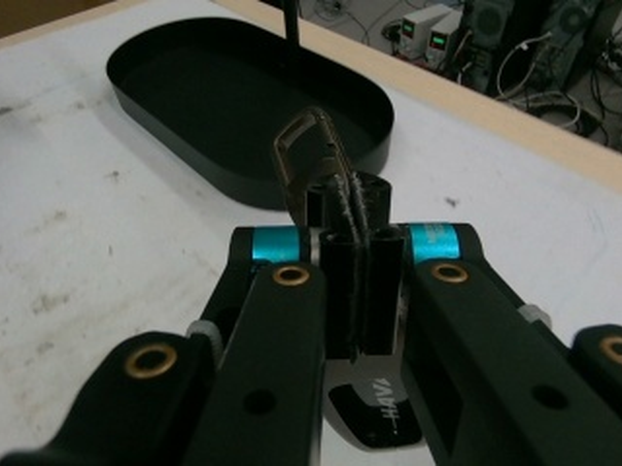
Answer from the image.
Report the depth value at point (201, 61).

44.2 centimetres

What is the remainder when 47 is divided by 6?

Five

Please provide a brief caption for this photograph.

Robot gripper at work above a table

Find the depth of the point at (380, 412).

10.9 centimetres

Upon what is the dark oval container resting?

The dark oval container is resting on a white tabletop.

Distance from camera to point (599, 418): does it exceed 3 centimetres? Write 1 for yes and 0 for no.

1

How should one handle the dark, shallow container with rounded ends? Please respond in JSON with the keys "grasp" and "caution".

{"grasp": "Hold it by the raised rim or side wall.", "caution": "Keep it level so that anything placed inside does not spill."}

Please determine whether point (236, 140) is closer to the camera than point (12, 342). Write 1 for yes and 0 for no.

0

